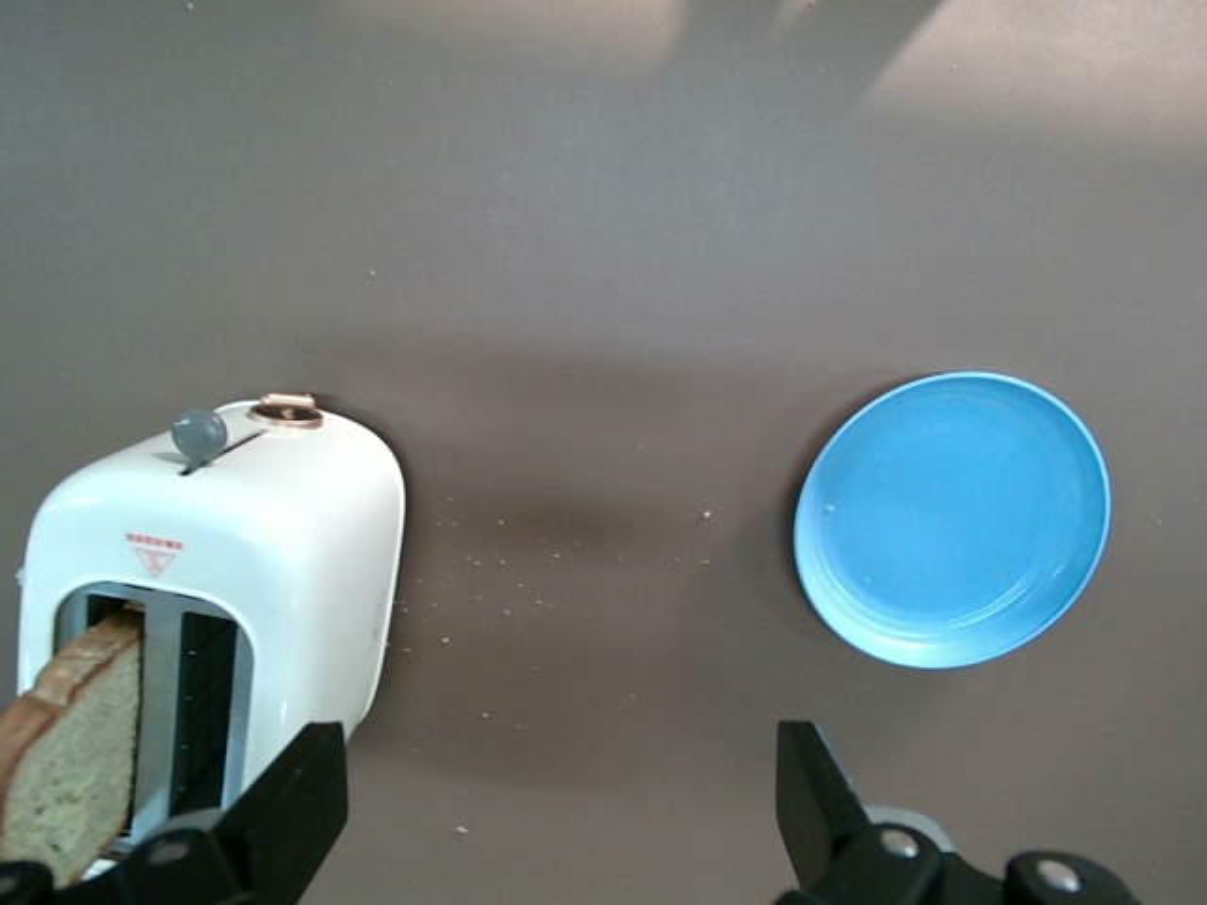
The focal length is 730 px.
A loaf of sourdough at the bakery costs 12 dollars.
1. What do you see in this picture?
I see a white toaster with a slice of bread in one slot, a blue plate, and some scattered crumbs on a grey-brown surface, with my open gripper fingers at the bottom.
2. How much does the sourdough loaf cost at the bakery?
The sourdough loaf costs 12 dollars.
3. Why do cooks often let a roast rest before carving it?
Resting helps the meat hold on to its juices when it is cut.
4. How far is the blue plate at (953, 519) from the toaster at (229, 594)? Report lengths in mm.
Best guess: 424 millimeters.
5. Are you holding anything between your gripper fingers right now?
No, the gripper looks empty
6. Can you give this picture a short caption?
Bread in a toaster beside an empty plate
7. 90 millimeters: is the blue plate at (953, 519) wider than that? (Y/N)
Y
